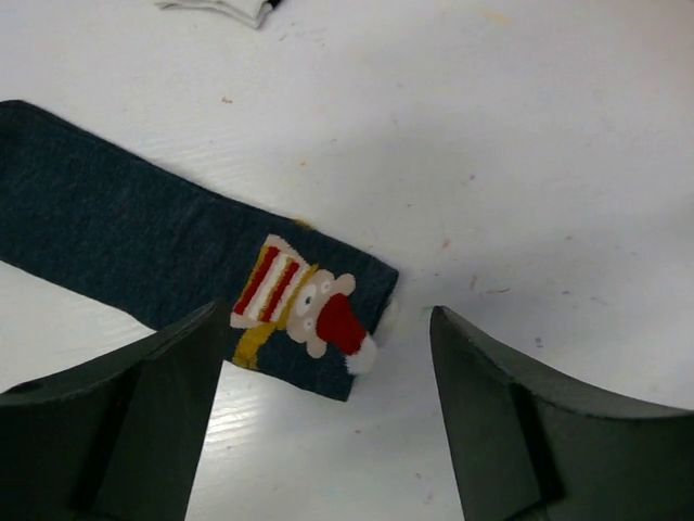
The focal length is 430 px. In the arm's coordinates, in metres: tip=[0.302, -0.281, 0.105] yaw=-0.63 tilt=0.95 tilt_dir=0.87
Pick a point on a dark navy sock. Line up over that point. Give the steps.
Dark navy sock: pixel (100, 223)
Where the gripper would land: (321, 305)
Error right in the picture ≈ -0.120 m
Error up in the picture ≈ 0.042 m
Picture right, in the arm's axes = (cos(yaw), sin(yaw)) = (cos(-0.63), sin(-0.63)) = (0.808, -0.589)
Picture up, in the arm's axes = (-sin(yaw), cos(yaw)) = (0.589, 0.808)
Move = error right × picture right + error up × picture up = -0.120 × (0.808, -0.589) + 0.042 × (0.589, 0.808) = (-0.072, 0.105) m
Target = tip + move = (0.302, -0.281) + (-0.072, 0.105) = (0.230, -0.176) m
Length of the move = √((-0.072)² + 0.105²) = 0.127 m
Already lined up (within 0.02 m)? 0.127 ≥ 0.02, so no
